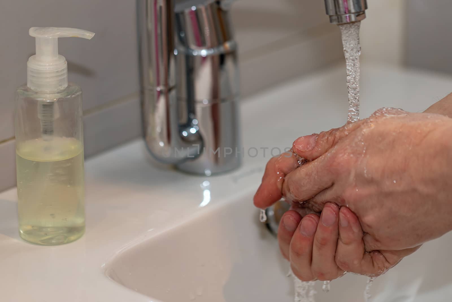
The pump nozzle seen at [50, 59] sits sixty-five centimetres from the camera.
Depth-wise, of the surface at [65, 17] and the surface at [446, 217], the nearer is the surface at [446, 217].
The white pump dispenser seen at [50, 145] appears at a camera distance of sixty-eight centimetres.
Going straight from the white pump dispenser seen at [50, 145] to the surface at [85, 67] covers sixteen centimetres.
The surface at [85, 67] appears at a camera distance of eighty-three centimetres.
The distance from the surface at [1, 111] to the pump nozzle seen at [50, 59] is fourteen centimetres.
The depth of the surface at [1, 111] is seventy-seven centimetres.
The surface at [65, 17] and the surface at [446, 217] are thirty-nine centimetres apart.
